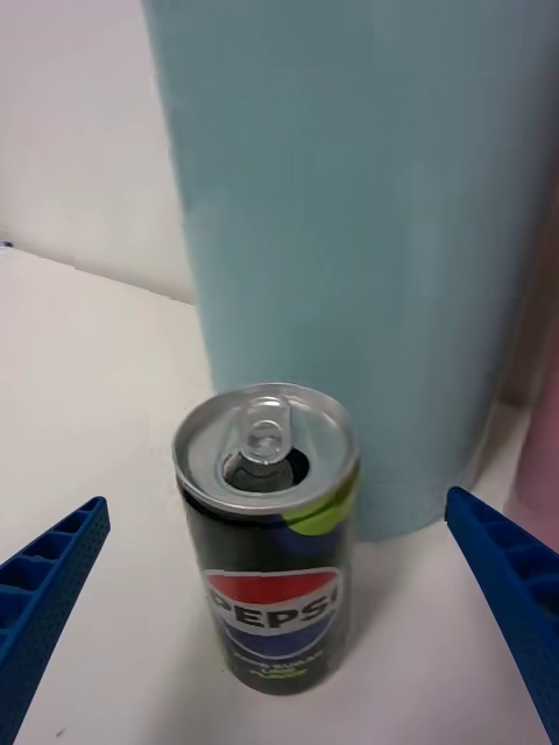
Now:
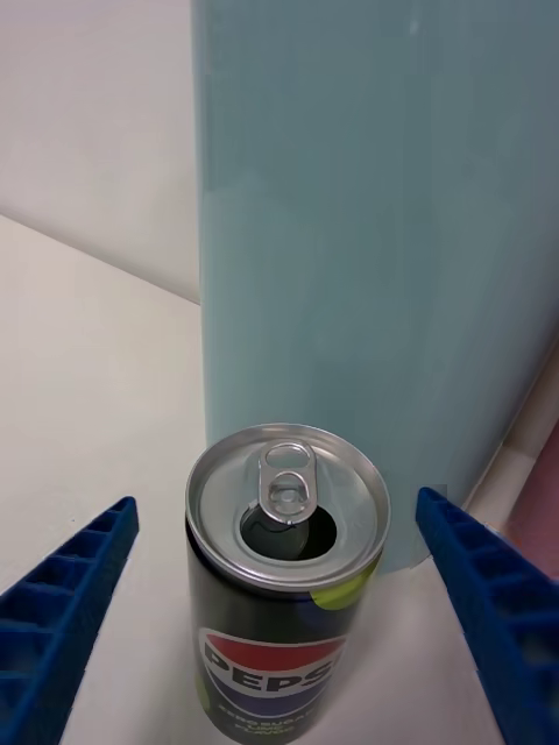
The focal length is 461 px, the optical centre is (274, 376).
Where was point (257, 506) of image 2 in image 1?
[239, 454]
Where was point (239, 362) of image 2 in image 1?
[227, 342]
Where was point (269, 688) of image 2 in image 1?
[271, 624]
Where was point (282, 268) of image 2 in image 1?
[248, 245]
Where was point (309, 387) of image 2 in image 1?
[290, 354]
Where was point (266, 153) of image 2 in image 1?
[217, 142]
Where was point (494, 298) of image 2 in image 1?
[442, 246]
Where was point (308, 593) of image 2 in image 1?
[280, 515]
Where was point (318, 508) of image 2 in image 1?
[293, 449]
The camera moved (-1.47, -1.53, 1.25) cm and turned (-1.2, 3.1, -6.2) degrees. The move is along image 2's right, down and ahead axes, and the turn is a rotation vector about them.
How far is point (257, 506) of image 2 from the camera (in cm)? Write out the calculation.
In image 1: (239, 454)
Lens distortion: small
With the camera's turn undone = (239, 454) rotated by (1.2, -3.1, 6.2) degrees = (206, 439)
Disparity in y = 439 - 506 = -67 px
Pixels from centre = 439 - 376 = 63 px
Depth = (focal length · move down - pixels from centre · move ahead) / disparity = (461 · (-1.53) - 63 · 1.25) / (-67) = (-705.33 - 78.75) / (-67) = -784.08 / (-67) = 11.7 cm
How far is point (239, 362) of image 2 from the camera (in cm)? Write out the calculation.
In image 1: (227, 342)
Lens distortion: small
With the camera's turn undone = (227, 342) rotated by (1.2, -3.1, 6.2) degrees = (206, 326)
Disparity in y = 326 - 362 = -36 px
Pixels from centre = 326 - 376 = -50 px
Depth = (focal length · move down - pixels from centre · move ahead) / disparity = (461 · (-1.53) - (-50) · 1.25) / (-36) = (-705.33 - (-62.5)) / (-36) = -642.83 / (-36) = 17.9 cm
